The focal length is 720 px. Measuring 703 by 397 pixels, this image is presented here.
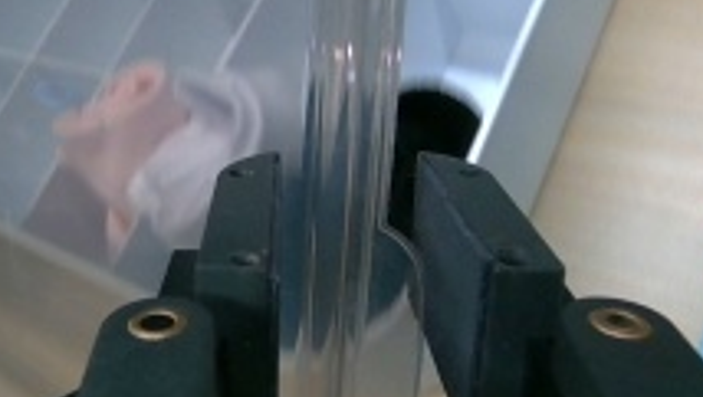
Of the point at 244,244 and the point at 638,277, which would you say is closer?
the point at 244,244

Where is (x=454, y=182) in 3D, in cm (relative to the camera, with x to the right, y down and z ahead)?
(1.3, -0.2, 9.5)

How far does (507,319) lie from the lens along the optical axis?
7.9 cm

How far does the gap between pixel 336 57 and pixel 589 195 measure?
185mm

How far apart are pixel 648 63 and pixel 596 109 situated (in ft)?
0.084

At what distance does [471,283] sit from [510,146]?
145 mm

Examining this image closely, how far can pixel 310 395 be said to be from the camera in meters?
0.096

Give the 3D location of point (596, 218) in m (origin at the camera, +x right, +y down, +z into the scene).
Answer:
(0.083, 0.006, 0.254)

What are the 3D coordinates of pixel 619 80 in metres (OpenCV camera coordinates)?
(0.098, -0.044, 0.272)

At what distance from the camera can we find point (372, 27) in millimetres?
95

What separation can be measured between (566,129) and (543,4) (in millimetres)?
79

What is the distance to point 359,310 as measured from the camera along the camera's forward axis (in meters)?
0.096

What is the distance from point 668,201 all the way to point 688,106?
0.037 m

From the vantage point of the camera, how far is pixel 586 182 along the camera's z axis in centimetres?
26.1

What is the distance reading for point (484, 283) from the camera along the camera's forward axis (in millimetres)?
79

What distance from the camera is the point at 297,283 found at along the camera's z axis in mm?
98

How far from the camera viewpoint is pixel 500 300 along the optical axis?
78 millimetres

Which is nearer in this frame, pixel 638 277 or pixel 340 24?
pixel 340 24

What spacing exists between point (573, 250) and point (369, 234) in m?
0.172

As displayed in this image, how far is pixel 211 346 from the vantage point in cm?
6.7
